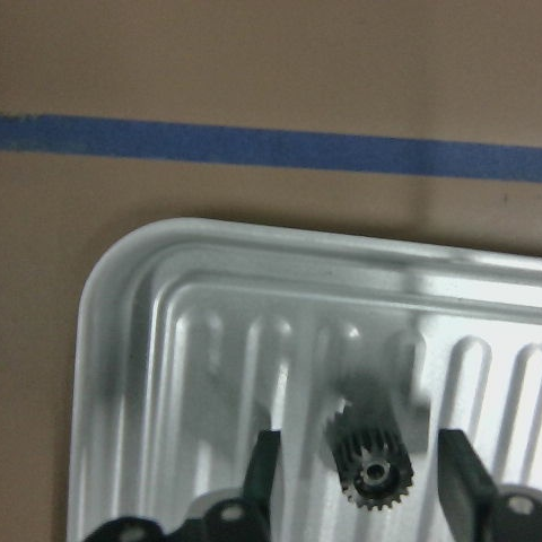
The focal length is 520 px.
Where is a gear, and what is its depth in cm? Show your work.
Pixel: (369, 454)
Edge pixels: (336, 468), (405, 450)
Apparent span = sqrt((405 - 336)^2 + (468 - 450)^2) = 71 px
True span: about 2.0 cm
Distance = focal length * true span / apparent span = 520 * 2.0 / 71 = 14.6 cm
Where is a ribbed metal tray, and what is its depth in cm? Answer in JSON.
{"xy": [219, 330], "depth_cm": 14.8}
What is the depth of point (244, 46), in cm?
13.9
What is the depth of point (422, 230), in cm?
15.2
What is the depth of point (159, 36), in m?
0.137
